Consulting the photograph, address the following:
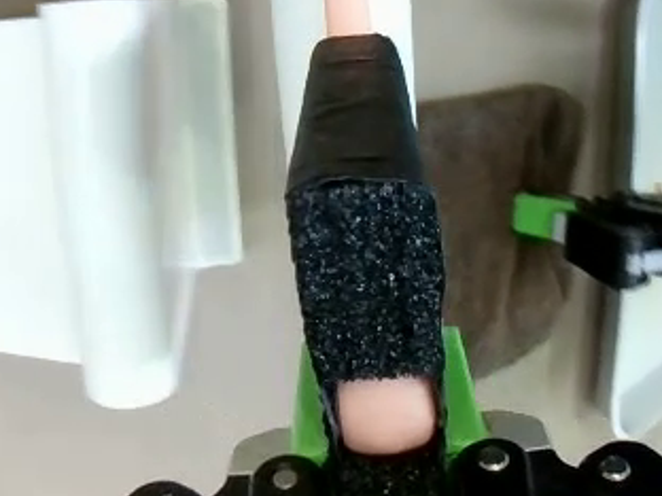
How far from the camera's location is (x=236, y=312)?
0.331 metres

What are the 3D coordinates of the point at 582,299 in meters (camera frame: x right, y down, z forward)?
(0.174, 0.038, 0.513)

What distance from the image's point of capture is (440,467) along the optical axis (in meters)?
0.114

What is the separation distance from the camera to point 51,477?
29.2 cm

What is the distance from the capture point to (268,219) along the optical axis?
0.330 metres

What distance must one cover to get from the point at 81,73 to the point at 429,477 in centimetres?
12.2

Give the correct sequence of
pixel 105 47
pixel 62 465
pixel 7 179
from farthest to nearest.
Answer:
pixel 62 465
pixel 7 179
pixel 105 47

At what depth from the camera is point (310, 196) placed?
3.83 inches

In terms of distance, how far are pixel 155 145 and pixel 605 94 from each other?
1.212ft

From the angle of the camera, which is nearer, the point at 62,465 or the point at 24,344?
the point at 24,344

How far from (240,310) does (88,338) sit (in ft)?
0.453

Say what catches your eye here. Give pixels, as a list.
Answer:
- lint roller [340, 22]

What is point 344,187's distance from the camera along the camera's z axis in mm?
97

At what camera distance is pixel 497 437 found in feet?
0.382

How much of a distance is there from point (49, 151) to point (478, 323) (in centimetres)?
28.8

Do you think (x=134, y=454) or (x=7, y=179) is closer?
(x=7, y=179)

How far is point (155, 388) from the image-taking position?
0.668 feet

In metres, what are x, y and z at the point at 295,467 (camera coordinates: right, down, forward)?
(-0.005, 0.033, 0.112)
